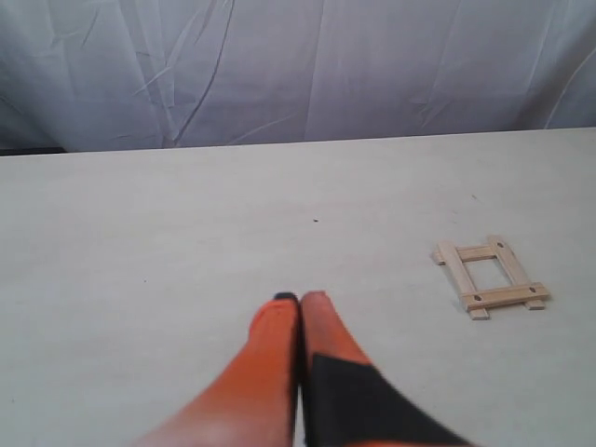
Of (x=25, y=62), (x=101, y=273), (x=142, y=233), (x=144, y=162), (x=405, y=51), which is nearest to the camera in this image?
(x=101, y=273)

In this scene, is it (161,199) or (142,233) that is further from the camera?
(161,199)

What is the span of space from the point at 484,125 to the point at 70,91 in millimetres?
808

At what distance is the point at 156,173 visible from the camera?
632 mm

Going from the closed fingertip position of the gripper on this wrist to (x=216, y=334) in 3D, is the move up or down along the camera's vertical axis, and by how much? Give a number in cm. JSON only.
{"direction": "down", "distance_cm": 9.4}

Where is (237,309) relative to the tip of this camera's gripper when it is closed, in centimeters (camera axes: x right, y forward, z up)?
(-6.1, 34.7, -7.7)

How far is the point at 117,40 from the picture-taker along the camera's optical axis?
699mm

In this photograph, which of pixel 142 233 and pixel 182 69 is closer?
pixel 142 233

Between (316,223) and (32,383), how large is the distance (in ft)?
1.12

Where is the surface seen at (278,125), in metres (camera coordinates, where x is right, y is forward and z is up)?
(-0.033, 0.861, 0.146)

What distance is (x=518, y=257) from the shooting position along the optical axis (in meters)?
0.58

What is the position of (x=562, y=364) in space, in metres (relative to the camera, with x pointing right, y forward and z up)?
(0.266, 0.463, -0.162)

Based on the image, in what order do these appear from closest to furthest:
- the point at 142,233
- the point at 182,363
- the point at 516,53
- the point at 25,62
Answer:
the point at 182,363, the point at 142,233, the point at 25,62, the point at 516,53

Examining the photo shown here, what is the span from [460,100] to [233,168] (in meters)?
0.52

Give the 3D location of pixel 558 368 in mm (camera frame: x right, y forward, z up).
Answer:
(260, 460, -164)

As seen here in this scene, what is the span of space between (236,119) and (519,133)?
0.53 m

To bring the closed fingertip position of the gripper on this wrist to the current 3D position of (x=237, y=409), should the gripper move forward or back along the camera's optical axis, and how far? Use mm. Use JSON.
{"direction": "back", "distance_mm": 52}

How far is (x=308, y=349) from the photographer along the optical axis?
0.09 metres

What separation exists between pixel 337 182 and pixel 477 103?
1.482ft

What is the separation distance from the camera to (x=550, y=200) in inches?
27.57

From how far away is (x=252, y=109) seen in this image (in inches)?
32.52

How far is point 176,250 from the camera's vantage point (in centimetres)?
52.2

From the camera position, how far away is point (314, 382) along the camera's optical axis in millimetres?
81

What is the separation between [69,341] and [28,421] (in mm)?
74

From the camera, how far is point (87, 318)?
0.44 metres

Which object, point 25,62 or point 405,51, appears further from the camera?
point 405,51

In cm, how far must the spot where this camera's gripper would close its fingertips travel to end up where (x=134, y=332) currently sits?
35.9
